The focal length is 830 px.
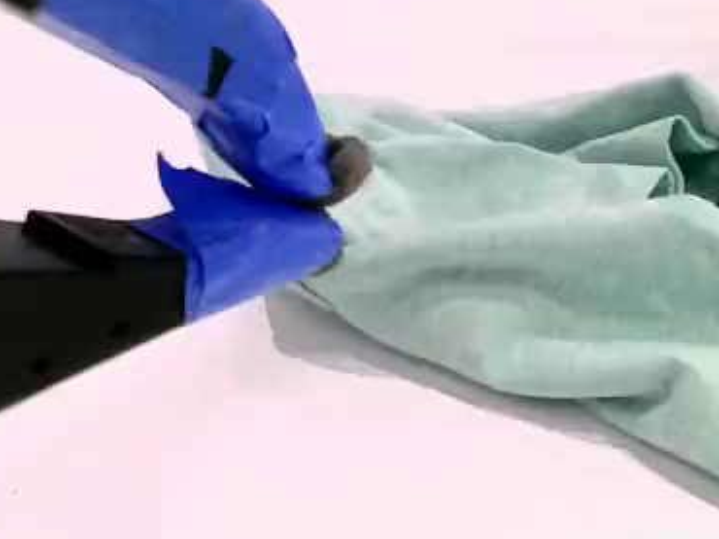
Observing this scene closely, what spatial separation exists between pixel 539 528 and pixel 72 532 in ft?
0.30

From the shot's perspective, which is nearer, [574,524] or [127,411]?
[574,524]

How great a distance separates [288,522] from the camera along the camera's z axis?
16.6cm

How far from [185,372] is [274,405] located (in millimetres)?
31

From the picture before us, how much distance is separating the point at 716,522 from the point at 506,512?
0.121 feet

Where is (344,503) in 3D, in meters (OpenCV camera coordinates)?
(-0.003, 0.050, 0.168)

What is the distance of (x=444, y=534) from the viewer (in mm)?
156

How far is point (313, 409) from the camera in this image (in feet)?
0.64

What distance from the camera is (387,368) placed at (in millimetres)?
205

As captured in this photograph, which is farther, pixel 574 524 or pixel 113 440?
pixel 113 440

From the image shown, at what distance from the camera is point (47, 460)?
195mm

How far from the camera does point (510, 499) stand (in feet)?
0.53

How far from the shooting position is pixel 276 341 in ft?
0.74

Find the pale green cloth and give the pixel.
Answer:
[632,288]

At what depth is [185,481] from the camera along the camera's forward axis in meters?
0.18

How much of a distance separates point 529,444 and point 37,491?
0.10 metres

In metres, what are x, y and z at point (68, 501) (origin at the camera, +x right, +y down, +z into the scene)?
(-0.059, 0.052, 0.181)
